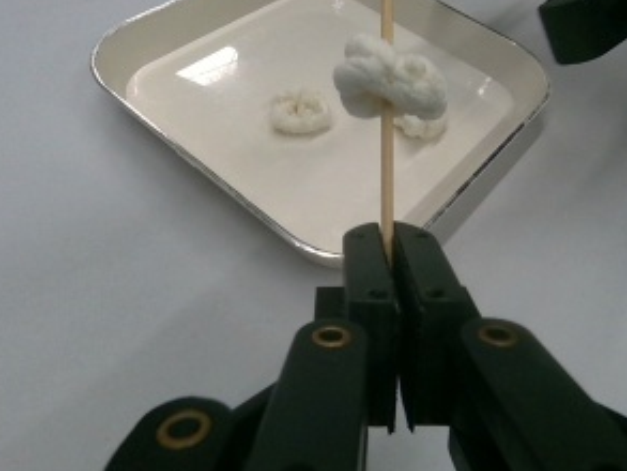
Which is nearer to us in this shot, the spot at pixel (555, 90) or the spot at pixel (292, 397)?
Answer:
Depth-wise, of the spot at pixel (555, 90) and the spot at pixel (292, 397), the nearer is the spot at pixel (292, 397).
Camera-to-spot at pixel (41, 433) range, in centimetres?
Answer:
From where the picture was taken, the spot at pixel (41, 433) is about 12.5 cm away.
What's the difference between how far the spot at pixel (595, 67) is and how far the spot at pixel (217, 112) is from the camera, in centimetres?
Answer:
In this image, the spot at pixel (595, 67) is behind the spot at pixel (217, 112) by roughly 4.3 cm.
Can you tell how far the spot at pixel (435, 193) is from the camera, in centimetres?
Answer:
The distance between the lens and the spot at pixel (435, 193) is 17.7 cm.
